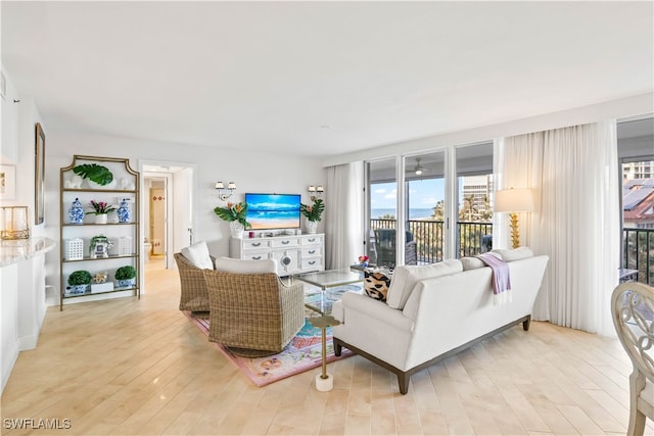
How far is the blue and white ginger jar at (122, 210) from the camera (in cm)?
509.4
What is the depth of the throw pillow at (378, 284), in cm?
274.8
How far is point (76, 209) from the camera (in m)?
4.742
